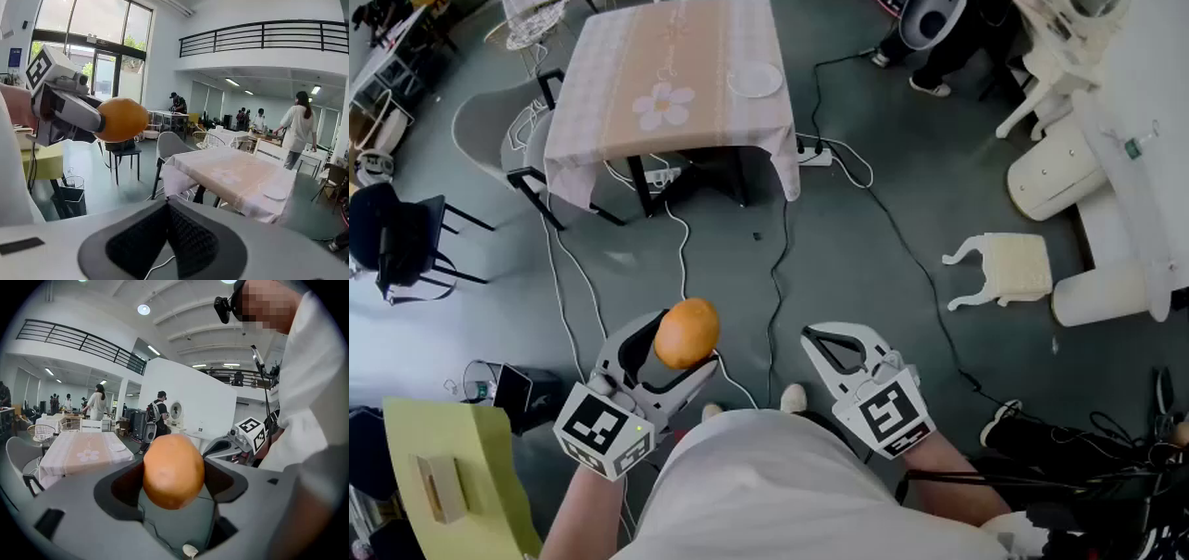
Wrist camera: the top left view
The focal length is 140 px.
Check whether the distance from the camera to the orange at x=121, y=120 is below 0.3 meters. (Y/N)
Y
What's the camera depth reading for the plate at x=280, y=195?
0.59 meters
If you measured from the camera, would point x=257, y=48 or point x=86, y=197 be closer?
point x=86, y=197
